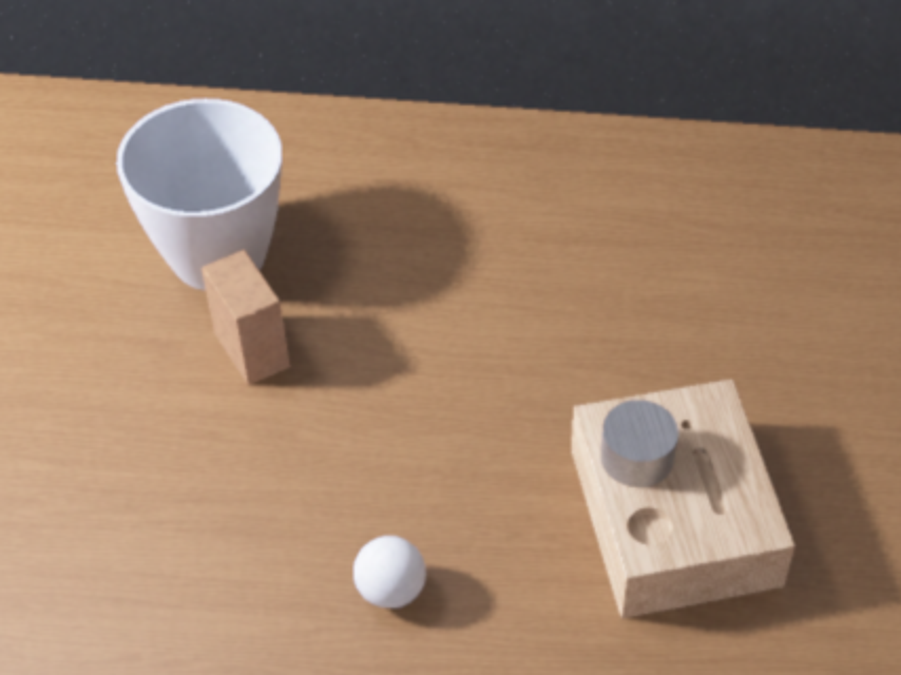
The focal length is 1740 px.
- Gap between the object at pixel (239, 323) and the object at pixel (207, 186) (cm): 1.2 cm
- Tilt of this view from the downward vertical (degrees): 39°
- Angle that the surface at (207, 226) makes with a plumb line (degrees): 6°
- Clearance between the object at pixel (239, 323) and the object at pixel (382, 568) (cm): 15.2 cm
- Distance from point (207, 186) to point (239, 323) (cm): 14.7 cm
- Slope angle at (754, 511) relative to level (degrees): 0°
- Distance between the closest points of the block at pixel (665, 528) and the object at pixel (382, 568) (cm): 10.3 cm
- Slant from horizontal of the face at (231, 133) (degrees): 81°
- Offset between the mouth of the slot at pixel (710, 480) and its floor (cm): 0.5 cm
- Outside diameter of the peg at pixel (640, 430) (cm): 4.3 cm
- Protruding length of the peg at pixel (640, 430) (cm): 2.6 cm
